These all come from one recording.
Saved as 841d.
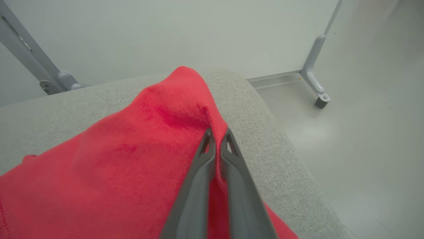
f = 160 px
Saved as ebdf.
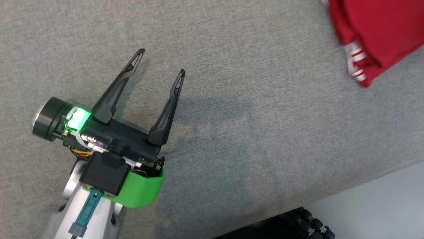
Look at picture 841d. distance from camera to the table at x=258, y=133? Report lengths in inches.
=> Roughly 8.8 inches
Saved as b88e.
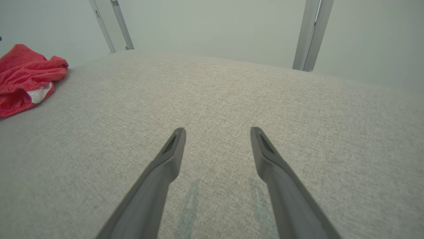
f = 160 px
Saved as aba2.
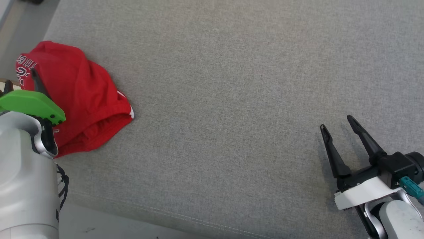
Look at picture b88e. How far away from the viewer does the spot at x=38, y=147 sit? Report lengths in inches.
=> Roughly 7.9 inches
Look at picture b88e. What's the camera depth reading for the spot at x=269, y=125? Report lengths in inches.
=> Roughly 7.0 inches
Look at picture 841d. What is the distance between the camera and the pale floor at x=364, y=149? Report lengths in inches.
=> Roughly 23.8 inches
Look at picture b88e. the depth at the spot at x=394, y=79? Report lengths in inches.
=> Roughly 17.9 inches
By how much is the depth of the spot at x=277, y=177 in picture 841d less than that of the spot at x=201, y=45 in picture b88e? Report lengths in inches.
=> 22.9 inches
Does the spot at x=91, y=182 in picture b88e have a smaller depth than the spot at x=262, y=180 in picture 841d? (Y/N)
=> Y
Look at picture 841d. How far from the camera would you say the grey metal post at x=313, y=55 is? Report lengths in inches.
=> Roughly 28.0 inches
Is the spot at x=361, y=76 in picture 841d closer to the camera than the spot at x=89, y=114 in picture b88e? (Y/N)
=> N
